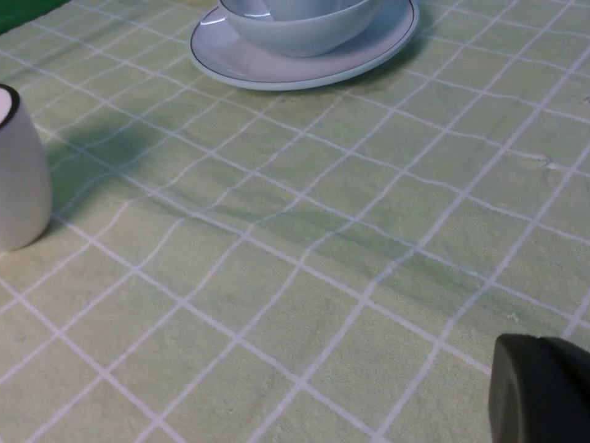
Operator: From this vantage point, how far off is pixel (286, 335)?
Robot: I'd say 25.8 centimetres.
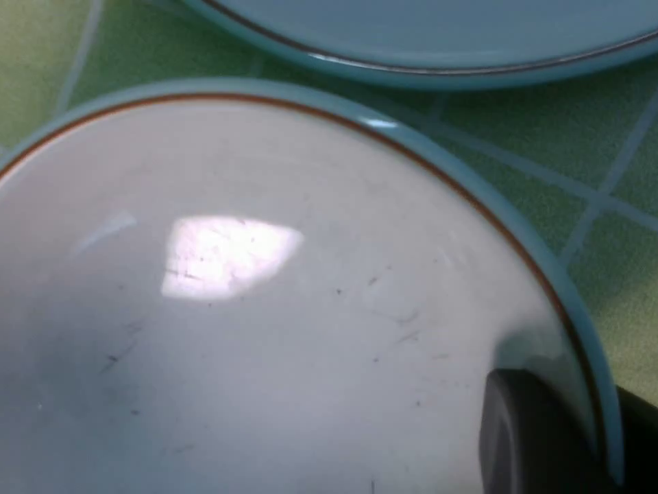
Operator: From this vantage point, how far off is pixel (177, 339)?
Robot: I'd say 12.9 centimetres.
